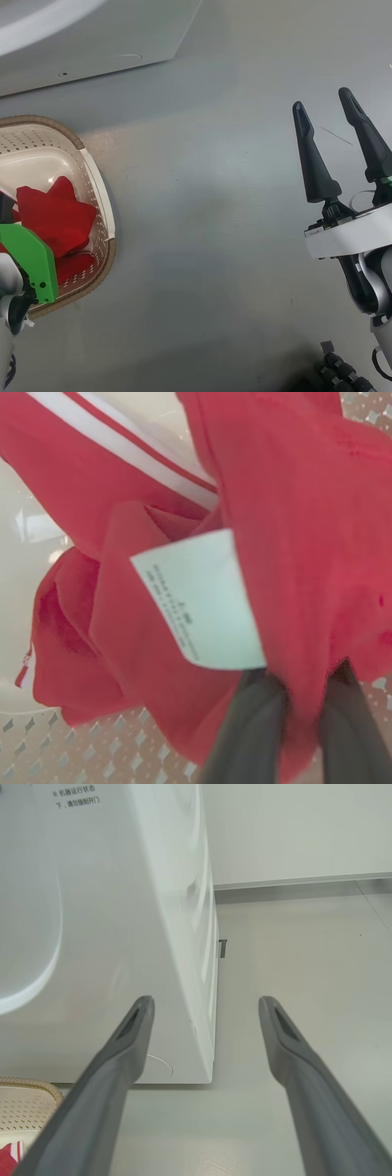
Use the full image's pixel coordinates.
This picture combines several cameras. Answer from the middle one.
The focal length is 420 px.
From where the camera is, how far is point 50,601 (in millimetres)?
197

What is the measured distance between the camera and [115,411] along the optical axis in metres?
0.184

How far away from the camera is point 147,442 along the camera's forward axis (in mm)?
187

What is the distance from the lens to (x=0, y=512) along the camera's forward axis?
196 millimetres

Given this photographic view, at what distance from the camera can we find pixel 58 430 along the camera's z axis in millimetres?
182

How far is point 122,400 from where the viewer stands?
188mm

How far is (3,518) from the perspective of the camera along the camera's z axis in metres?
0.197

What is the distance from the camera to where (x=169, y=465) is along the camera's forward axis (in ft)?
0.612
